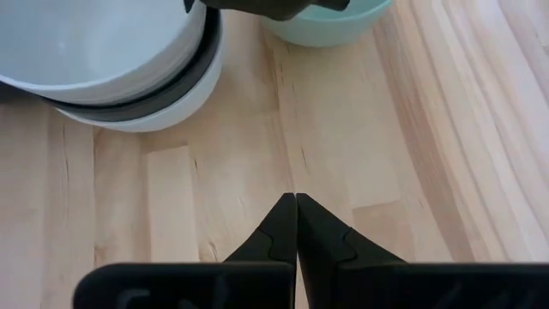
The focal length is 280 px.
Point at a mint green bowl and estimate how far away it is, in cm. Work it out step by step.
Location: (321, 28)
Endpoints: (272, 32), (377, 18)
Size in the image = sqrt((377 - 272)**2 + (32 - 18)**2) = 106 px
Physical size ~ 9.1 cm
Distance = focal length * physical size / size in the image = 280 * 9.1 / 106 = 24.0 cm
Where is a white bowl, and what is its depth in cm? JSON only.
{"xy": [90, 51], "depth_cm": 22.2}
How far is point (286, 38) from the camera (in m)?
0.260
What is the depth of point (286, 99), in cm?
27.2
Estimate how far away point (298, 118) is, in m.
0.266
